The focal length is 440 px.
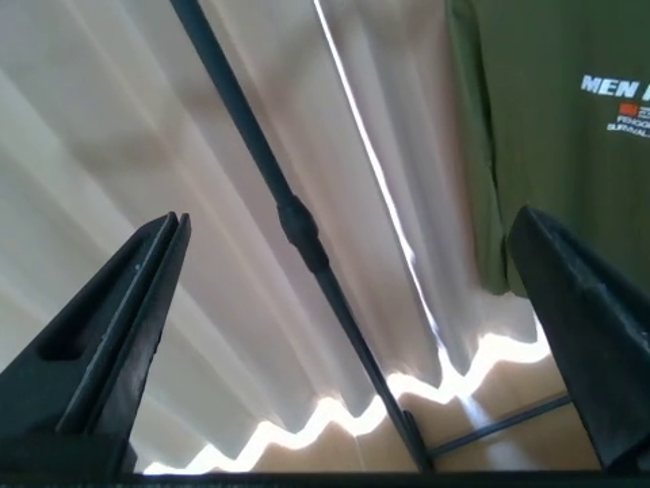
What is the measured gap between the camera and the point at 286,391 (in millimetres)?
1077

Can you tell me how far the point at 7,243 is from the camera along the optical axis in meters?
0.660

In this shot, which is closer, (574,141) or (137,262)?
(137,262)

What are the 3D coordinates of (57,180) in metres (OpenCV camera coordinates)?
(-0.383, -0.090, 0.618)

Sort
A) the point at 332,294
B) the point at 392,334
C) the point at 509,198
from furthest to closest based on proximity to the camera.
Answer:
the point at 392,334 > the point at 509,198 > the point at 332,294

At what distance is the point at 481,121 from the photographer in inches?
23.98

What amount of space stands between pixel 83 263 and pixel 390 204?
522mm

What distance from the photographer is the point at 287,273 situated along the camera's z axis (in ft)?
2.645

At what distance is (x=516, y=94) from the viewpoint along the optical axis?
554 millimetres

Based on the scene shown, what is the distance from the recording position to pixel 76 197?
2.092ft

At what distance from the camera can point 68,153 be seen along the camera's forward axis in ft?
1.943

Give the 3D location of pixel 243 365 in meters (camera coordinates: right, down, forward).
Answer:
(-0.180, 0.264, 0.960)

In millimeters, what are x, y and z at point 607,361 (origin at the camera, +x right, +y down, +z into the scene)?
(73, 30, 114)

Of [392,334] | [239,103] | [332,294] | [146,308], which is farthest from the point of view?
[392,334]

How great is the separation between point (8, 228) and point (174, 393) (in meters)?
0.500

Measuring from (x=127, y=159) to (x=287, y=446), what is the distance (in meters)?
0.875

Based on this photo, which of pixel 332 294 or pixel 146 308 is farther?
pixel 332 294

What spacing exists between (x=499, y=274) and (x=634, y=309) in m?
0.662

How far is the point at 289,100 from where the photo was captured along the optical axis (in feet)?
2.053

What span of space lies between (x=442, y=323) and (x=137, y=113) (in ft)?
2.400

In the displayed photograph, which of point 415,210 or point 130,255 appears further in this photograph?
point 415,210

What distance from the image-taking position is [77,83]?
54.5cm

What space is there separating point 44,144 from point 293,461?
3.069 feet
